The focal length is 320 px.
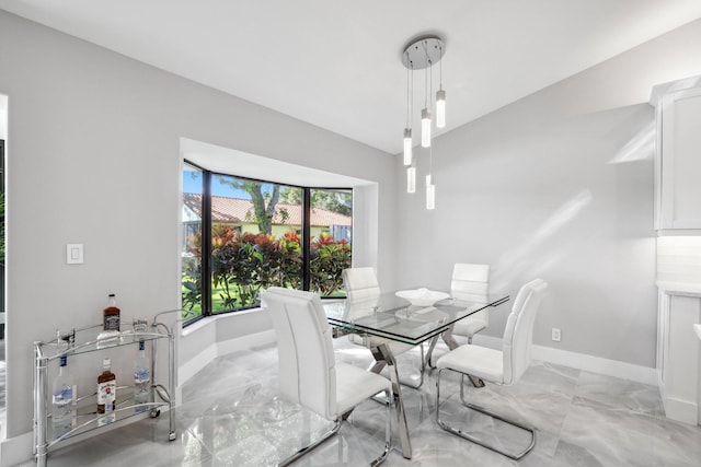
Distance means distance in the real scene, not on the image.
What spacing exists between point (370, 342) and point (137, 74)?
7.98 ft

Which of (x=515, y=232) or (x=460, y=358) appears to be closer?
(x=460, y=358)

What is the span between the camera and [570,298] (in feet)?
10.7

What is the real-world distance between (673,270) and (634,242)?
0.35m

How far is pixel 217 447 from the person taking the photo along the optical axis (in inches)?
77.0

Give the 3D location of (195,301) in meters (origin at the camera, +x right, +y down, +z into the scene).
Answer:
(-1.63, 0.71, 3.35)

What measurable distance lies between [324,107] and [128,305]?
2.40 meters

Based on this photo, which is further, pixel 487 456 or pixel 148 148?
pixel 148 148

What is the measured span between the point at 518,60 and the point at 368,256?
9.12ft

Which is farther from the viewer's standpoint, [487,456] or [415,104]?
[415,104]

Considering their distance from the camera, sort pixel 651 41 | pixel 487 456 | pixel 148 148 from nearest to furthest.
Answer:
pixel 487 456, pixel 148 148, pixel 651 41

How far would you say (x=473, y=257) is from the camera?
386 cm

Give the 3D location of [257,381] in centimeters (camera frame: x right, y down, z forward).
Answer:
(-82, 132, 284)

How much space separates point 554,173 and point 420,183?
157 centimetres

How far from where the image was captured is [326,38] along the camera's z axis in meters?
2.29

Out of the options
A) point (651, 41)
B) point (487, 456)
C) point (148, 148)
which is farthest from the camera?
point (651, 41)

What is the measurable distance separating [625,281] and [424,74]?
105 inches

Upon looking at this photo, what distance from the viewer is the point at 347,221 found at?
4793 millimetres

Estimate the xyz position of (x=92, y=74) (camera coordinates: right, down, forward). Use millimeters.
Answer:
(-1654, -1019, 2047)

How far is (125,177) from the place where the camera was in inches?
86.5

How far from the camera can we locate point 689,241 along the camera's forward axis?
8.66 ft

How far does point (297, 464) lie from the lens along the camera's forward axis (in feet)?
5.93

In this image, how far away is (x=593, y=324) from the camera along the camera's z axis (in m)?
3.13
